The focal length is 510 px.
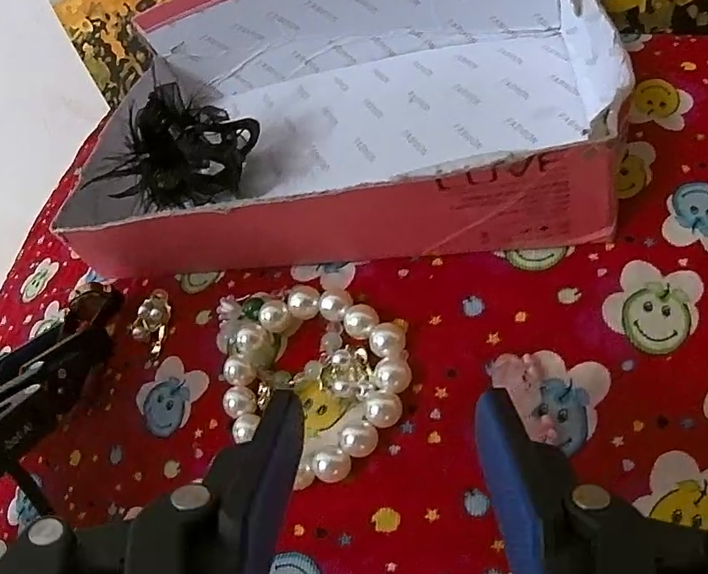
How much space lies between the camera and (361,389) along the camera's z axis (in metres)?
0.18

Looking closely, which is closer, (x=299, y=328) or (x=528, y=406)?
(x=528, y=406)

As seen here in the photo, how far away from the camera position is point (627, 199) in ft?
0.61

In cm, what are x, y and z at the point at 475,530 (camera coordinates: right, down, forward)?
(3.7, 7.8, 14.4)

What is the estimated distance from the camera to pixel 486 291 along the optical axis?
0.19 m

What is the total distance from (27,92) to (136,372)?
18.71 inches

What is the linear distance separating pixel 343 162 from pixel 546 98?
110 mm

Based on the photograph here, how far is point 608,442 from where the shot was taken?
14.3cm

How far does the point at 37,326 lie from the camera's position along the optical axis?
28.4cm

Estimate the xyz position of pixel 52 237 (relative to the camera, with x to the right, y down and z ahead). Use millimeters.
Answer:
(-233, -36, 338)

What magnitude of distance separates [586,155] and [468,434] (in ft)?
0.33

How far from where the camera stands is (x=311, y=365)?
193mm

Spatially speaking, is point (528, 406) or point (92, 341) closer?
point (528, 406)

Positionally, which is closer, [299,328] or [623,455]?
[623,455]

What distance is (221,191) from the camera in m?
0.27

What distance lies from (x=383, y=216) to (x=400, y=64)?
0.511ft

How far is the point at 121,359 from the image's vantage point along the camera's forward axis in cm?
24.0
